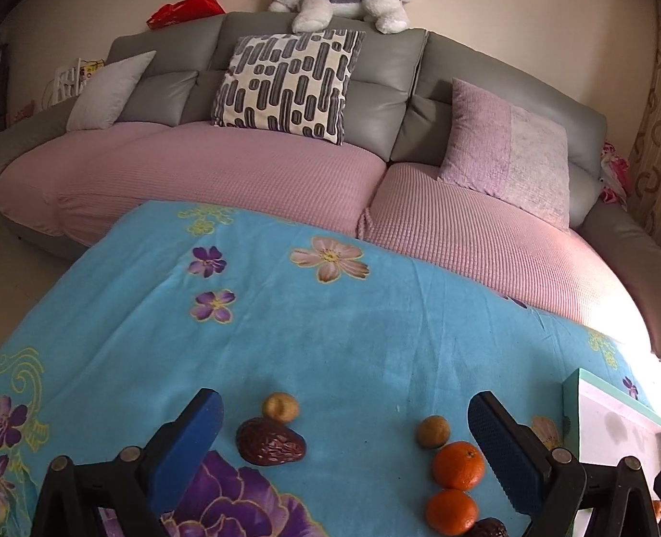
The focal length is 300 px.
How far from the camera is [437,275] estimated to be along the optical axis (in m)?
0.35

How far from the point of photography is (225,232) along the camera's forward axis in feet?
1.11

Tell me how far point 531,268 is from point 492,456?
458 mm

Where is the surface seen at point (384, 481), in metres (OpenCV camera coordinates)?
(0.036, 0.143, 0.159)

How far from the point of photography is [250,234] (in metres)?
0.34

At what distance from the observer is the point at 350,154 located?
2.384 ft

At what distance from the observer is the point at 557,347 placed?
28.5 centimetres

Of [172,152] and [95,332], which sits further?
[172,152]

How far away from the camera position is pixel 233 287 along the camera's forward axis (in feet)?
0.90

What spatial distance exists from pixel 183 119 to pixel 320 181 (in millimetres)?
795

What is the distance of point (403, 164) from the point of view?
0.81 metres

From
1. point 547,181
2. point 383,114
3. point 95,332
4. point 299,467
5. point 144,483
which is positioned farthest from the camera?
point 383,114

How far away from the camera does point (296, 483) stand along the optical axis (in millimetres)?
150

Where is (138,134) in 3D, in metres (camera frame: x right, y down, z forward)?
(-0.606, -0.444, 0.723)

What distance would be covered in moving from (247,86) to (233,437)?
0.82 m

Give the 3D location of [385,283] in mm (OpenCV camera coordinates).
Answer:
(60, 16, 319)

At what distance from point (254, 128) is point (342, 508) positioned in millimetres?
825

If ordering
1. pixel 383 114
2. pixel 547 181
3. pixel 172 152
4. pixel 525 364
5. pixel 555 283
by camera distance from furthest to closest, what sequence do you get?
1. pixel 383 114
2. pixel 547 181
3. pixel 172 152
4. pixel 555 283
5. pixel 525 364

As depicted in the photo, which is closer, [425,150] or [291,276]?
[291,276]

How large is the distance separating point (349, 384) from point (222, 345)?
10.8 centimetres

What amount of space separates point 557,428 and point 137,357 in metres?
0.40

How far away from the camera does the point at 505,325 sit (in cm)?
30.1

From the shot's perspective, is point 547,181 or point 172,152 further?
point 547,181
